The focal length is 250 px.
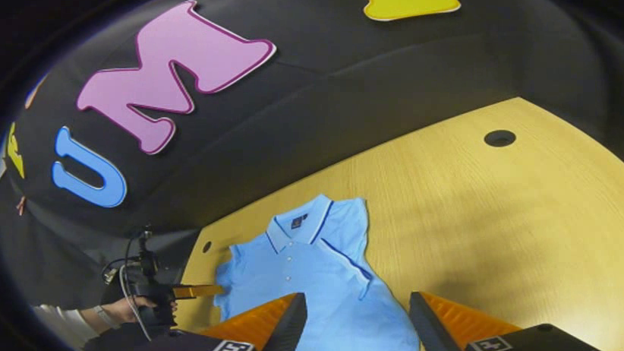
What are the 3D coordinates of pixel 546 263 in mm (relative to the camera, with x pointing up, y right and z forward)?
(-101, 250, 153)

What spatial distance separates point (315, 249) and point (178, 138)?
373mm

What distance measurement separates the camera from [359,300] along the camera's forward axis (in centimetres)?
27.9

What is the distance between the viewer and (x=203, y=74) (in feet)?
1.136

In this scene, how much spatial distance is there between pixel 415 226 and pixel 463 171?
0.133 metres

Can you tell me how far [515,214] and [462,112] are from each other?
320 mm

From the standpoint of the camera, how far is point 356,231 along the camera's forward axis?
375 millimetres

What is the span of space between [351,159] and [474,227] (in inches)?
13.86

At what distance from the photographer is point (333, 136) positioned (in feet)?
1.687

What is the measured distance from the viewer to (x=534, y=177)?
235 mm

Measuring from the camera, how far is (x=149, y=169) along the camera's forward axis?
495 mm

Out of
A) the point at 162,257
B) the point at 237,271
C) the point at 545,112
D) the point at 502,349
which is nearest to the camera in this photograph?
the point at 502,349

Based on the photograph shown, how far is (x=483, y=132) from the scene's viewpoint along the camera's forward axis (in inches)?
14.39

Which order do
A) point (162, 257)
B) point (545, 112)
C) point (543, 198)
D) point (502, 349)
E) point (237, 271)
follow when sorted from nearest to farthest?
point (502, 349) < point (543, 198) < point (545, 112) < point (237, 271) < point (162, 257)

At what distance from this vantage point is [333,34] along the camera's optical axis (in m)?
0.318

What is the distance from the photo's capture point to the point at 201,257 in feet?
2.329

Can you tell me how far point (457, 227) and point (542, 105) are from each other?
14.83 inches

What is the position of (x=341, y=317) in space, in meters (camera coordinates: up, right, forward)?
(-0.217, 0.033, 0.276)

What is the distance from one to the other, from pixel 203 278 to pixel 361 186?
1.801 feet

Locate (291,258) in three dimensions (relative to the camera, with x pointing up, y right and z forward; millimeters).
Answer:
(-176, -44, 433)

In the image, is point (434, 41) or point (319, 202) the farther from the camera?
point (319, 202)

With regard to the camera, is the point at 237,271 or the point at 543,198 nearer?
the point at 543,198

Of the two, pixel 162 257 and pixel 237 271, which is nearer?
pixel 237 271
